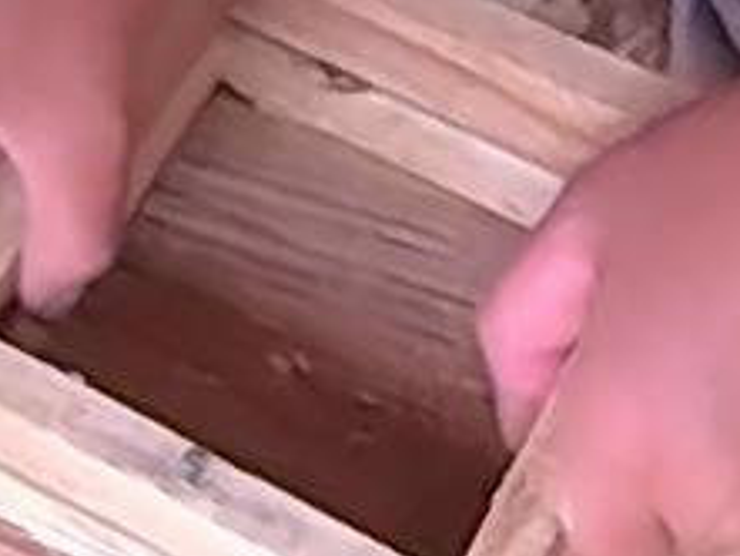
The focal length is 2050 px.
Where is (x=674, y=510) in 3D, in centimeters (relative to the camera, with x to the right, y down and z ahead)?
(6.3, 4.8, 42.8)

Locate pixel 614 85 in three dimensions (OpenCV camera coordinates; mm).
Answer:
(58, -46, 490)

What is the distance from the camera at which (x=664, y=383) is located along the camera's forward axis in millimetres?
425

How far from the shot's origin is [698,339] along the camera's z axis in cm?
42.4

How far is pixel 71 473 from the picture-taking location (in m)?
0.460

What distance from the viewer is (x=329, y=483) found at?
20.20 inches

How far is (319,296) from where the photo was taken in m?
0.537

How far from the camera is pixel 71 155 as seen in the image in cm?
43.2

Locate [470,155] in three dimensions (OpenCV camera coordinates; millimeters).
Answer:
(26, -32, 533)

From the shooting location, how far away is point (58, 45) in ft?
1.383

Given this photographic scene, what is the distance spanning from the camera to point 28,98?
42.2cm

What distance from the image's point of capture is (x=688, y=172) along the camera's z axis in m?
0.433
